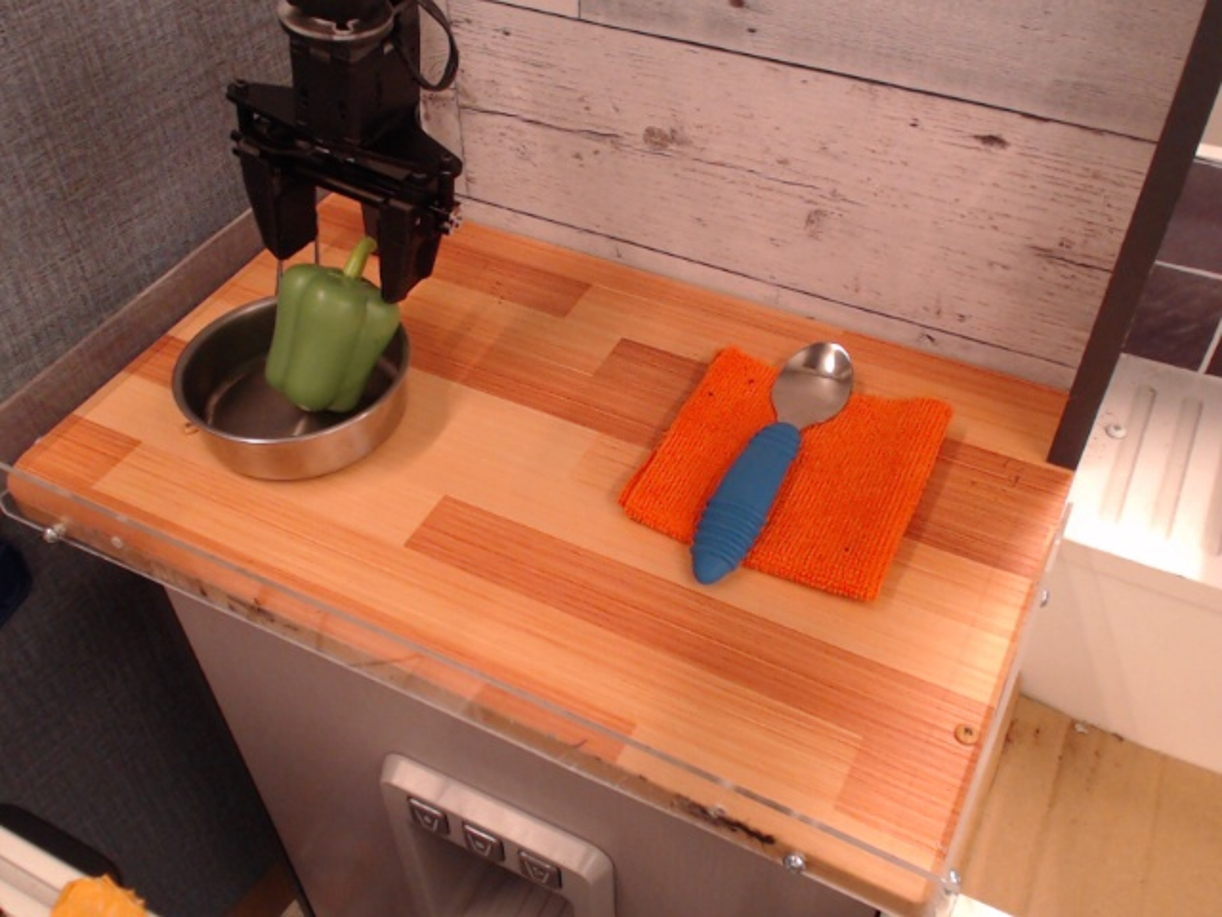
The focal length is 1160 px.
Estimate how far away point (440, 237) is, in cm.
47.1
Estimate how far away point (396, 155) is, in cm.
43.3
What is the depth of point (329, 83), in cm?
41.9
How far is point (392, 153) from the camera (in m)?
0.43
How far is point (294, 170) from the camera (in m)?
0.46
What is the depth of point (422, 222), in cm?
44.8
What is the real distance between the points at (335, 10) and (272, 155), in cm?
7.6
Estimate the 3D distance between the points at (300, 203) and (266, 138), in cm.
3.5
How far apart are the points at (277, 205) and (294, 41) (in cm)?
8.4
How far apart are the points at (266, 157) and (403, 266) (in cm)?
6.8
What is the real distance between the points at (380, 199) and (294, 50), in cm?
6.2
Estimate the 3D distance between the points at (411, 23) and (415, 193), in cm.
6.2
